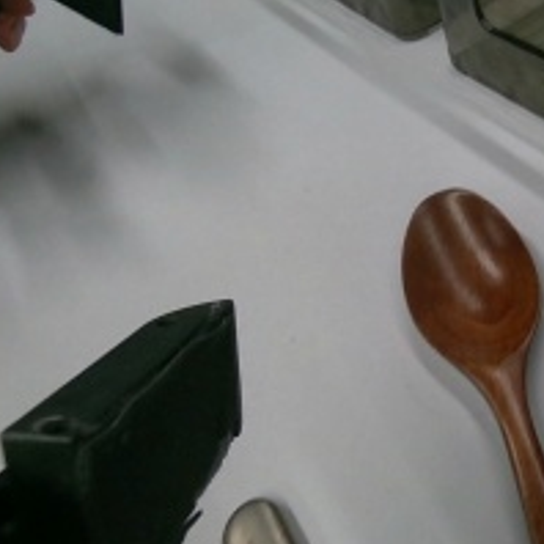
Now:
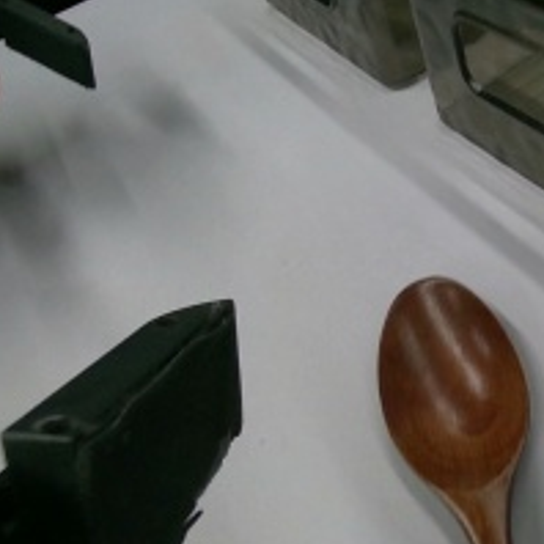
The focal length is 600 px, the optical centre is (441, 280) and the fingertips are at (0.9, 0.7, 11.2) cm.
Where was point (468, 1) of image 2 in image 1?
out of view
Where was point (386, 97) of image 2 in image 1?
[399, 48]
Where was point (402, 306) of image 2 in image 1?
[426, 212]
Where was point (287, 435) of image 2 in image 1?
[314, 333]
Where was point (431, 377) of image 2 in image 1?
[453, 272]
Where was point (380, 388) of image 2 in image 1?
[404, 285]
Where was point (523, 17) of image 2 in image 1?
out of view
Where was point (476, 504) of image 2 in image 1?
[495, 377]
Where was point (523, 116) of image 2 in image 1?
[533, 49]
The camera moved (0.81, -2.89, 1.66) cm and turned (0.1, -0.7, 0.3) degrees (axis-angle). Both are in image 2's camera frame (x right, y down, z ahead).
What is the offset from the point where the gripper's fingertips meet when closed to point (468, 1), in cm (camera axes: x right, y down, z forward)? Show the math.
Same point in image 1: out of view, so can't triangulate
Estimated depth ≈ 18.5 cm
Right of the camera = (x - centre x) * depth / focal length = (468 - 441) * 18.5 / 600 = 0.8 cm
Down from the camera = (y - centre y) * depth / focal length = (1 - 280) * 18.5 / 600 = -8.6 cm
Offset = (right, down, depth) - fingertips = (0.8, -8.6, 18.5) - (0.9, 0.7, 11.2) = (-0.1, -9.3, 7.3) cm
If I closed now, would that point be between the fingertips? no
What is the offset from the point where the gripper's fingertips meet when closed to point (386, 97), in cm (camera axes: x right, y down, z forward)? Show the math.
Same point in image 1: (399, 48)
Lens distortion: small
With the camera's turn undone = (399, 48) rotated by (-0.1, 0.7, -0.3) degrees = (405, 50)
Parallax in y = 50 - 97 = -47 px
Pixels from centre = 50 - 280 = -230 px
Depth = (focal length * move down - pixels from centre * move ahead) / parallax = (600 * (-2.89) - (-230) * 1.66) / (-47) = (-1734 - (-381.8)) / (-47) = -1352.2 / (-47) = 28.8 cm
Right of the camera = (x - centre x) * depth / focal length = (386 - 441) * 28.8 / 600 = -2.6 cm
Down from the camera = (y - centre y) * depth / focal length = (97 - 280) * 28.8 / 600 = -8.8 cm
Offset = (right, down, depth) - fingertips = (-2.6, -8.8, 28.8) - (0.9, 0.7, 11.2) = (-3.5, -9.5, 17.6) cm
If I closed now, would that point be between the fingertips? no
